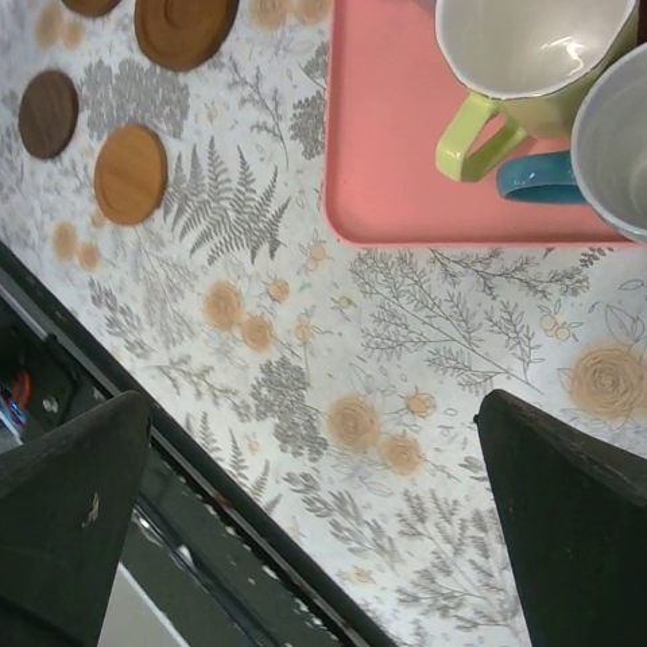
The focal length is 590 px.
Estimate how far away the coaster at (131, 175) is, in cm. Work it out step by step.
Real size ≈ 8.8 cm
Opposite edges: (130, 126), (130, 224)
Size in pixels = 224 − 126 = 98 px
Distance from the camera = focal length × real size ÷ size in pixels = 590 × 8.8 ÷ 98 = 53.0 cm
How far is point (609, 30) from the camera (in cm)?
24.4
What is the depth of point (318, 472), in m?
0.439
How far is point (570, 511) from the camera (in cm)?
9.6
